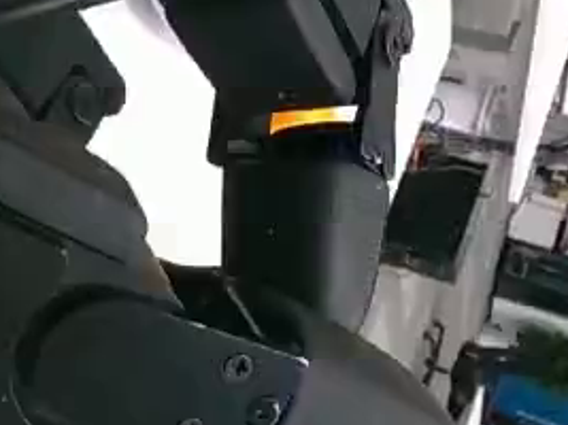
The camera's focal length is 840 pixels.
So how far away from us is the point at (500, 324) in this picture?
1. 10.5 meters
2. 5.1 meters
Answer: 2.
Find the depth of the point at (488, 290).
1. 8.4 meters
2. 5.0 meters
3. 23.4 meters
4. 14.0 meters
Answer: 2.
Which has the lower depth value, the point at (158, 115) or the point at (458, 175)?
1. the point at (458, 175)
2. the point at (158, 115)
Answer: 2.
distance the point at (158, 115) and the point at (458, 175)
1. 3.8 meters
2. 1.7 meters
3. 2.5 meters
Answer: 3.
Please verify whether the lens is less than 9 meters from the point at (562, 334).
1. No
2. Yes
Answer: 2.
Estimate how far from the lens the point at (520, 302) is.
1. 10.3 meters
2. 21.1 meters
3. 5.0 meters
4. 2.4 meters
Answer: 3.
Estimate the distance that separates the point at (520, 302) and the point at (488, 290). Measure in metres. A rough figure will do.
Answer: 0.2 meters.
